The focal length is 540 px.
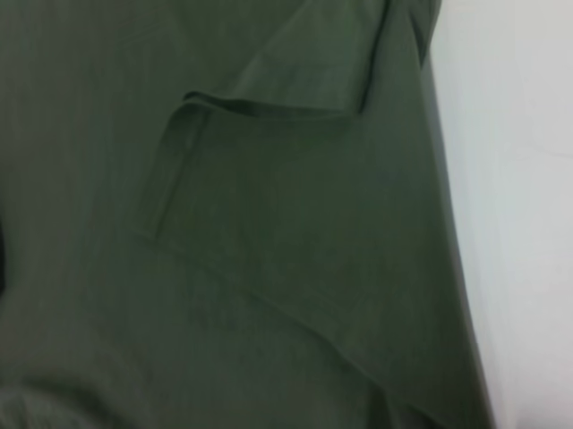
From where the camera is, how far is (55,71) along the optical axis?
0.376 metres

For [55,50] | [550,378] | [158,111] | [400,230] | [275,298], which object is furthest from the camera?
[55,50]

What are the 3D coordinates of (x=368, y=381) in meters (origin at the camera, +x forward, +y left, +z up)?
(0.215, -0.030, -0.065)

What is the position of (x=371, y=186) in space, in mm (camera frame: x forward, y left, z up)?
(227, -33, 13)

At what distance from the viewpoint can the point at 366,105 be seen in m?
0.230

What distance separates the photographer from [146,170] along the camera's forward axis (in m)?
0.308

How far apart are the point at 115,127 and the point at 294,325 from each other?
174 millimetres

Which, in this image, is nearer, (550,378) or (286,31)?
(550,378)

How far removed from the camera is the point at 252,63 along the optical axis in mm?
274

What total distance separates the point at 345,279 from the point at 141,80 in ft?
0.594

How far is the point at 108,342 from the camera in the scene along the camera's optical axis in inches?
11.96

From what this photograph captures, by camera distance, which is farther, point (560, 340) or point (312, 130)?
point (312, 130)

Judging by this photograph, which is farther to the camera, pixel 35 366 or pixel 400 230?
pixel 35 366

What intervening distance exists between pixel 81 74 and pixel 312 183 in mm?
203

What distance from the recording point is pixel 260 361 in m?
0.245

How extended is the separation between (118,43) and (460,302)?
0.856 feet

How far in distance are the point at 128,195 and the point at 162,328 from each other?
8.1cm

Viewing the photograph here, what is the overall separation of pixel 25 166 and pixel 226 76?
0.182 meters

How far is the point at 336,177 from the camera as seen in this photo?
0.776 feet

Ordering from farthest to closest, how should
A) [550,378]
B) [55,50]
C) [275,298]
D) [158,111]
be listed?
[55,50], [158,111], [275,298], [550,378]

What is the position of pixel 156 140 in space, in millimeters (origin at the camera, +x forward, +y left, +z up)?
(307, 76, 43)

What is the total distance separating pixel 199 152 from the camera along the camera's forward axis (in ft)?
0.940

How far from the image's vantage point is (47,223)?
13.94 inches
